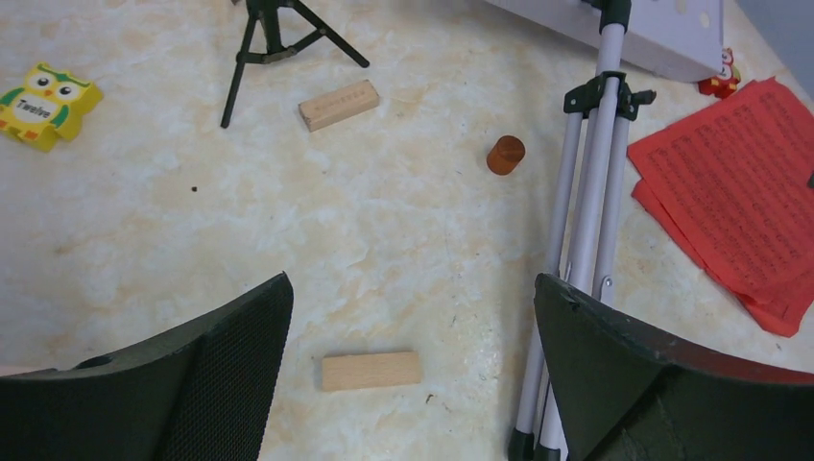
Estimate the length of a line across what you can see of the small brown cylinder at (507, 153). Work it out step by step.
Real span ≈ 3.9 cm
Endpoints: (493, 172), (518, 139)
Apparent span = √((518 − 493)² + (172 − 139)²) = 41 px
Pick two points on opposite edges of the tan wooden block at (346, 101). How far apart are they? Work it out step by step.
Real span ≈ 7.6 cm
Endpoints: (303, 118), (376, 90)
Apparent span = √((376 − 303)² + (118 − 90)²) = 78 px
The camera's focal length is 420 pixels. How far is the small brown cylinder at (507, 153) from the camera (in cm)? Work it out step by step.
Distance = focal length × real span / apparent span = 420 × 3.9 / 41 = 40.0 cm
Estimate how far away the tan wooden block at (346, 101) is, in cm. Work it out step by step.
Distance = focal length × real span / apparent span = 420 × 7.6 / 78 = 40.9 cm
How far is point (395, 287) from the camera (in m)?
0.359
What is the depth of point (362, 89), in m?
0.405
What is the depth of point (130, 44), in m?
0.392
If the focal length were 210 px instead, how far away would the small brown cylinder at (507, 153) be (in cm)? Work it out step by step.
Distance = focal length × real span / apparent span = 210 × 3.9 / 41 = 20.0 cm
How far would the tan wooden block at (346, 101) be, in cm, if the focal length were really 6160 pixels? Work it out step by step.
Distance = focal length × real span / apparent span = 6160 × 7.6 / 78 = 600.2 cm
